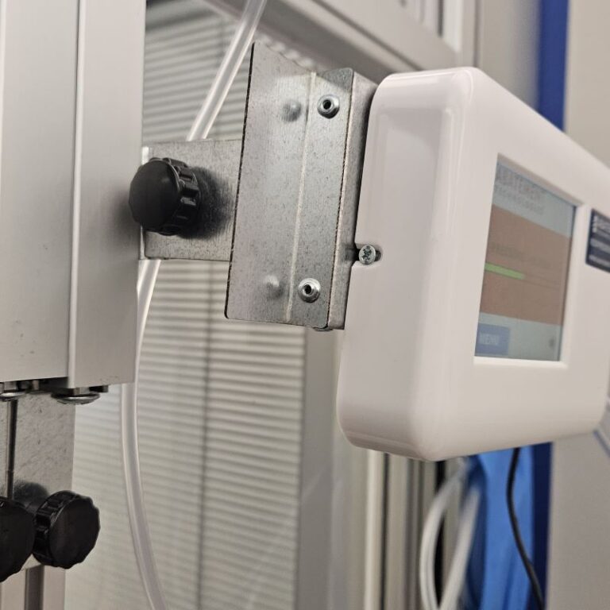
[request] Is the black plastic knob at (65, 529) more than 10 millimetres wide, edge to edge? Return a boolean.
[reply] true
[request] How far from the metal bracket plate at (282, 194) is the black plastic knob at (65, 529) (mm)? No need to be exact. Write numbers in words.
[reply] one hundred thirty-seven millimetres
[request] Say the depth of the black plastic knob at (65, 529). Report lengths in mm. No need to be exact. Write numbers in words.
[reply] three hundred fifty-seven millimetres
[request] Find the depth of the metal bracket plate at (282, 194). Report lengths in mm. No need to be exact. Write numbers in words.
[reply] three hundred forty-six millimetres
